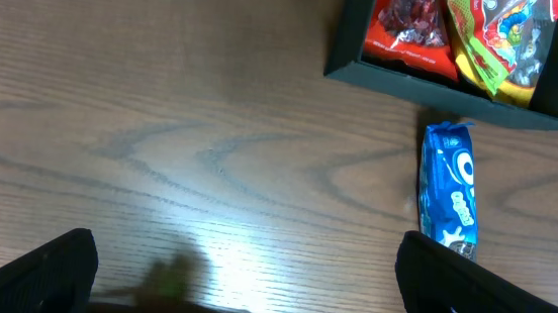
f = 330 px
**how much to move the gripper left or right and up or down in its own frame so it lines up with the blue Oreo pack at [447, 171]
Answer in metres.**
Right 0.187 m and down 0.093 m.

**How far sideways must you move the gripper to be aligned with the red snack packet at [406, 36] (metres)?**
Right 0.146 m.

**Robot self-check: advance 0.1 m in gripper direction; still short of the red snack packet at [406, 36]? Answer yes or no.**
Yes.

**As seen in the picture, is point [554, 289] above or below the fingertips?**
Below.

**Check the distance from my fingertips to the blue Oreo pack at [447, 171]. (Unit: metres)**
Approximately 0.278 m.

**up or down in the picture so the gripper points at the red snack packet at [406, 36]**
Up.

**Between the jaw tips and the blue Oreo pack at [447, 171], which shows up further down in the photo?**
The jaw tips.

